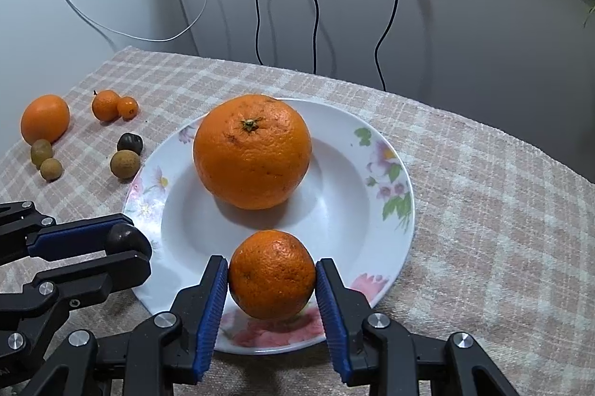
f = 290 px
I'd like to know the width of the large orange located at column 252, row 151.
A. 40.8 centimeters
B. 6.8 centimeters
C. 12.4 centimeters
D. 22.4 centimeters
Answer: B.
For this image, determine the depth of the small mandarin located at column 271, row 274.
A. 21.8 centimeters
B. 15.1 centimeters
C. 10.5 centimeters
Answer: C.
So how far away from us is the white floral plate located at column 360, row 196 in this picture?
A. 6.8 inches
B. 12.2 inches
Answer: A.
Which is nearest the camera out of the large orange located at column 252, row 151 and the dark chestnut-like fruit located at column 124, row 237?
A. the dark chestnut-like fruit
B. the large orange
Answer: A.
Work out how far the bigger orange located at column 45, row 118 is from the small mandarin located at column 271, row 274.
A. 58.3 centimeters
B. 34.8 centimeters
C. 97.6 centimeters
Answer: B.
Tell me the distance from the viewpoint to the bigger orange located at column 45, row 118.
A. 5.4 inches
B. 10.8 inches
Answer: B.
